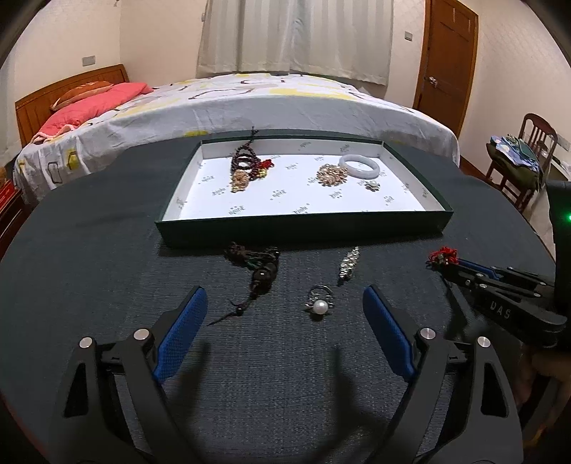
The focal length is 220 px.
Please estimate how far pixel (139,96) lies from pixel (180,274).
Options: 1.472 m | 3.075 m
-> 1.472 m
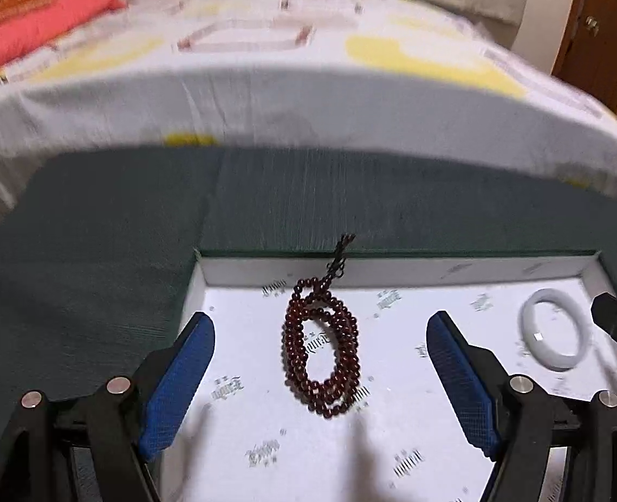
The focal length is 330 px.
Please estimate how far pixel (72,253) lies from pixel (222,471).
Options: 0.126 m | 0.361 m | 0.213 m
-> 0.213 m
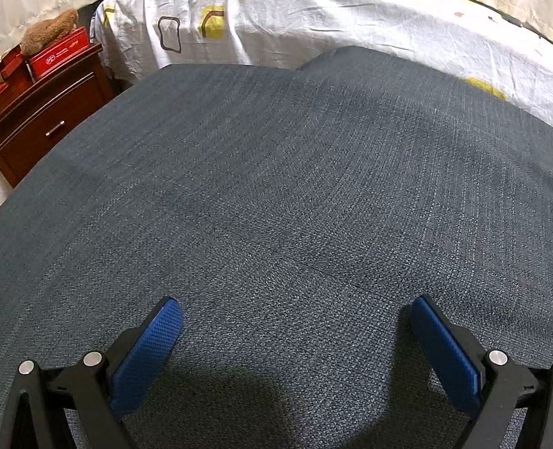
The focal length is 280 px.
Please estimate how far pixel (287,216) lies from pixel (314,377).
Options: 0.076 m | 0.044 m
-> 0.076 m
